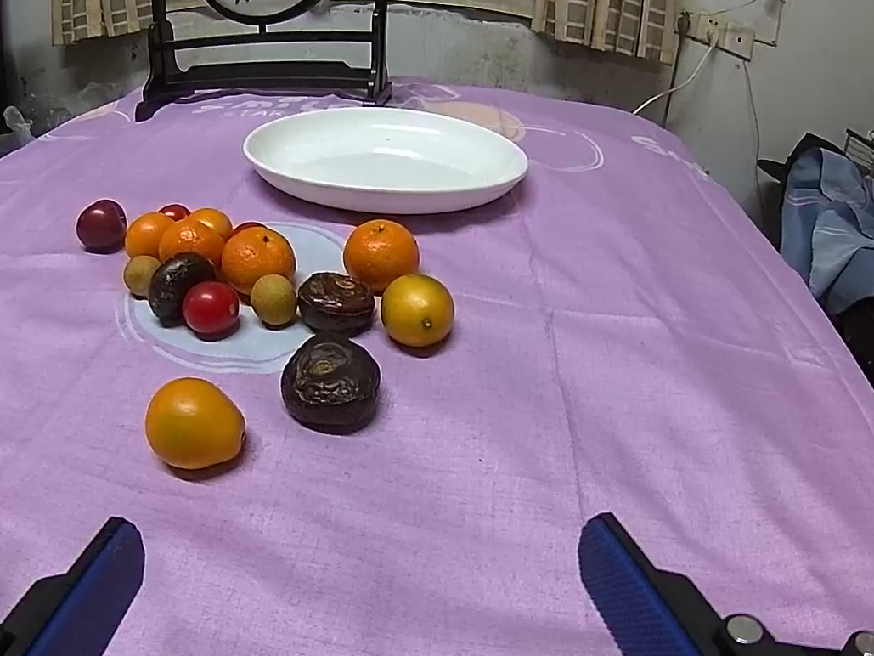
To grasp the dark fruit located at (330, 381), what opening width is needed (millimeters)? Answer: Something like 43 mm.
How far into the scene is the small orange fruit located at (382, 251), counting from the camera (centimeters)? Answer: The depth is 29.5 cm.
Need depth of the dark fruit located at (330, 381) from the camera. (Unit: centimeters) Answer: About 22.5 cm from the camera.
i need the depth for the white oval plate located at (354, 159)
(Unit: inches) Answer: About 19.0 in from the camera.
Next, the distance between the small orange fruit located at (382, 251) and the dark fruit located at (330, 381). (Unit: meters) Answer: About 0.104 m apart.
